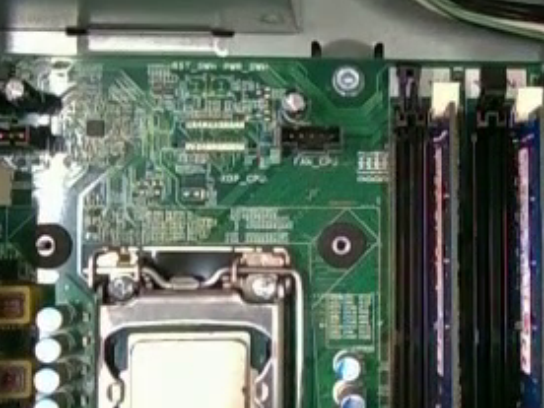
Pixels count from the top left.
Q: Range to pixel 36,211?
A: approximately 21.3 centimeters
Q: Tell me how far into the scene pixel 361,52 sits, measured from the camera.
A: approximately 21.6 centimeters
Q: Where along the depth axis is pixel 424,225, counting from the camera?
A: approximately 19.9 centimeters
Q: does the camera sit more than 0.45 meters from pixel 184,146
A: no
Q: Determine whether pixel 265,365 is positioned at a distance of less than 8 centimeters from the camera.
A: no
